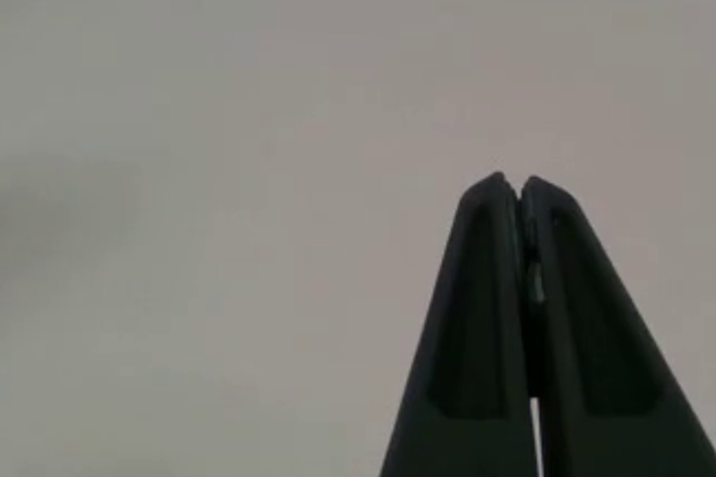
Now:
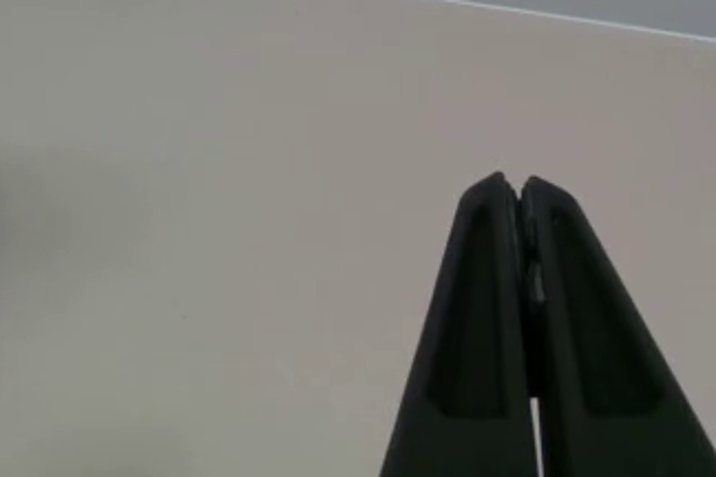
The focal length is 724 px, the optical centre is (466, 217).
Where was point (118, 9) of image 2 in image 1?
[19, 20]
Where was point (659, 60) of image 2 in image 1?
[549, 10]
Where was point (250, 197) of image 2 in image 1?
[165, 179]
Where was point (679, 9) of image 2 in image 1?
out of view
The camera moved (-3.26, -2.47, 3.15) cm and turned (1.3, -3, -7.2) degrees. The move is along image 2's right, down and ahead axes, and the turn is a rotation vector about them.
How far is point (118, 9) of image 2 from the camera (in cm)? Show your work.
Match in image 1: (19, 20)
Lens distortion: small
Without the rotation = (19, 20) rotated by (-1.3, 3, 7.2) degrees = (98, -7)
Shift in x = 98 - 118 = -20 px
Pixels from centre = 98 - 466 = -368 px
Depth = (focal length * move right - pixels from centre * move ahead) / shift = (724 * (-3.26) - (-368) * 3.15) / (-20) = (-2360.24 - (-1159.2)) / (-20) = -1201.04 / (-20) = 60.1 cm
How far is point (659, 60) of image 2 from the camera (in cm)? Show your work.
Match in image 1: (549, 10)
Lens distortion: small
Without the rotation = (549, 10) rotated by (-1.3, 3, 7.2) degrees = (611, 40)
Shift in x = 611 - 659 = -48 px
Pixels from centre = 611 - 466 = 145 px
Depth = (focal length * move right - pixels from centre * move ahead) / shift = (724 * (-3.26) - 145 * 3.15) / (-48) = (-2360.24 - 456.75) / (-48) = -2816.99 / (-48) = 58.7 cm
